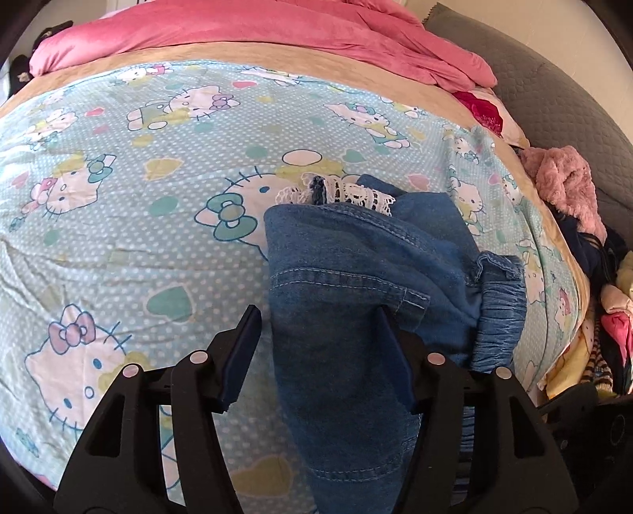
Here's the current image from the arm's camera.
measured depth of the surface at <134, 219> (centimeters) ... 13.6
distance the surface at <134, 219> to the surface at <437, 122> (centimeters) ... 50.0
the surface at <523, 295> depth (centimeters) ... 10.8
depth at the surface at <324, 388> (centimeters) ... 9.8
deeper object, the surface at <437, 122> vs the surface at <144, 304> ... surface at <437, 122>
